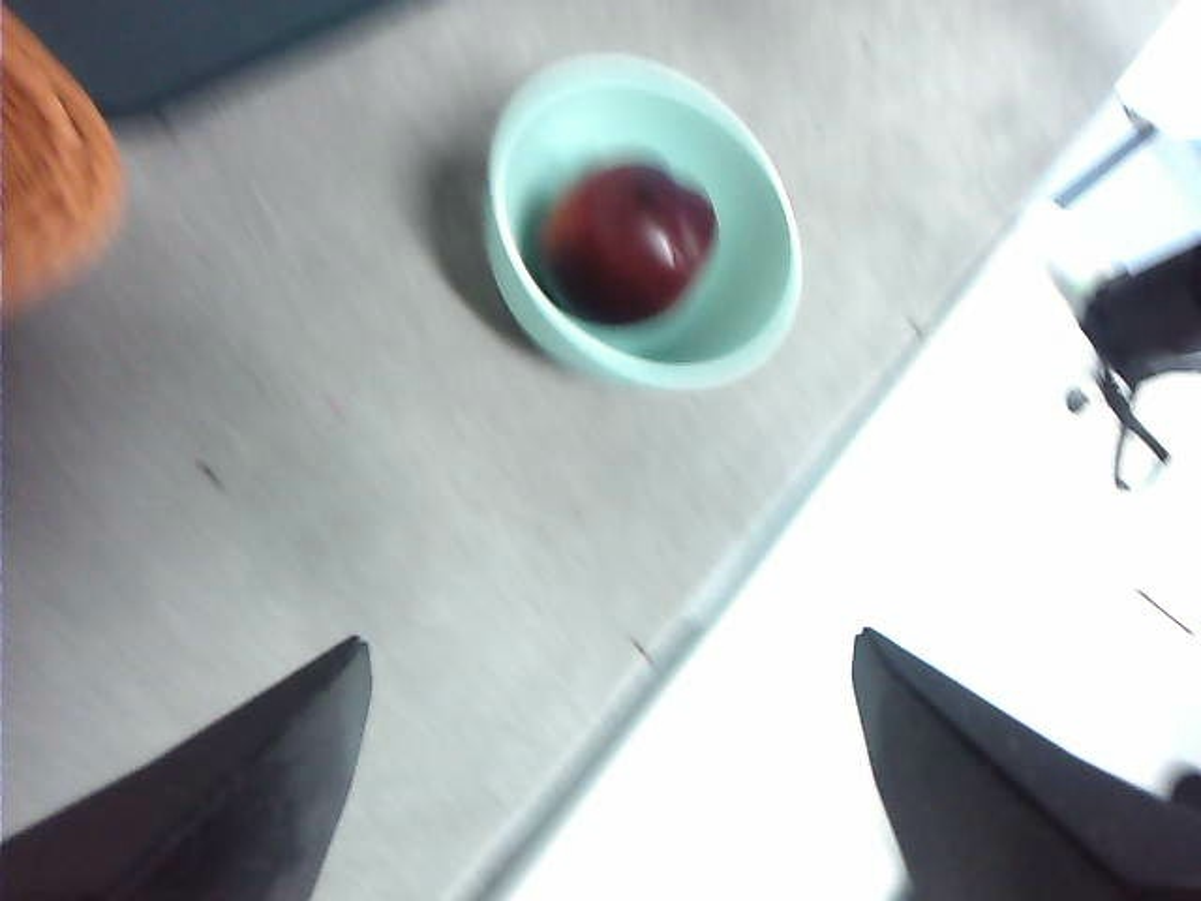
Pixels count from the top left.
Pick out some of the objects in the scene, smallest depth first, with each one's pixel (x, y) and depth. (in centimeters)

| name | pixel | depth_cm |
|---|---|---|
| brown wicker basket | [62, 179] | 20.8 |
| dark red apple | [625, 243] | 28.9 |
| mint green bowl | [580, 113] | 31.6 |

